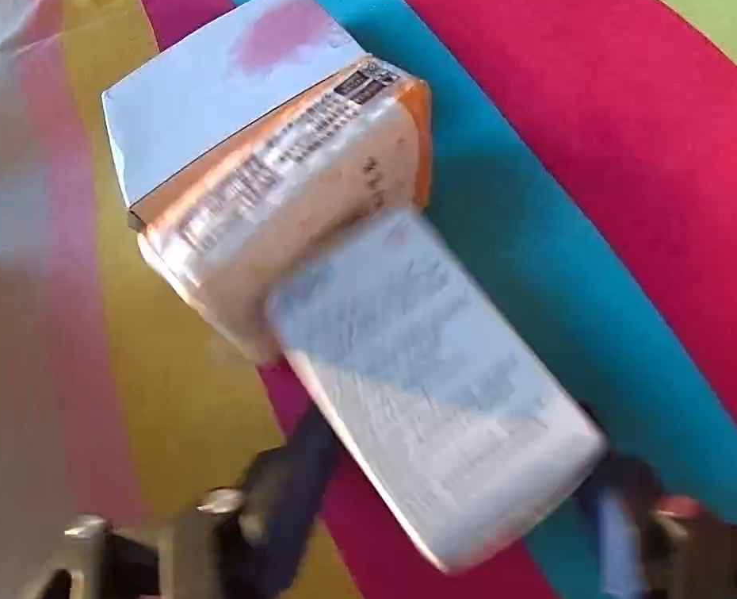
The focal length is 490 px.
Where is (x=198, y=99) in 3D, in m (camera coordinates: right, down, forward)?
(-0.050, -0.055, 0.124)

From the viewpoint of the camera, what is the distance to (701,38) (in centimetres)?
9.6

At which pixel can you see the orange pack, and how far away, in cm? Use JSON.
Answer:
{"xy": [286, 184], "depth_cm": 8.7}

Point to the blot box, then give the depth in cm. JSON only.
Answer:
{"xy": [224, 90], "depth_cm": 12.3}

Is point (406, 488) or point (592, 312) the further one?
point (592, 312)

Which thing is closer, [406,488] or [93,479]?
[406,488]

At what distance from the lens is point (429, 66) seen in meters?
0.14

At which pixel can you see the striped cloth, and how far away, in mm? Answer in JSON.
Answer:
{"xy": [722, 184], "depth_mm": 94}

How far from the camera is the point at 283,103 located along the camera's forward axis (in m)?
0.12

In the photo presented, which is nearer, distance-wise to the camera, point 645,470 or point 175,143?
point 645,470

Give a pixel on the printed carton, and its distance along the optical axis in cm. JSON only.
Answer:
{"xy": [437, 390], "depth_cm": 7.8}

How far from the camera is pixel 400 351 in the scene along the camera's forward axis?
0.08 metres

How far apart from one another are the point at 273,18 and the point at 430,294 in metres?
0.10

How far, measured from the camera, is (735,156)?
92 mm

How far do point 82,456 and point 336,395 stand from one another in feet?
0.28

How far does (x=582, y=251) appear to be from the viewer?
0.11 m

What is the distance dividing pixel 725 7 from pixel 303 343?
138mm

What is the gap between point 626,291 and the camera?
4.18 inches

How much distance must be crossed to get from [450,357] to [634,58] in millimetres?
100

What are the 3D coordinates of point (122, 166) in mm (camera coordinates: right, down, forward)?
(-72, -36, 124)

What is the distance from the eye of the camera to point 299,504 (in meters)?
0.08
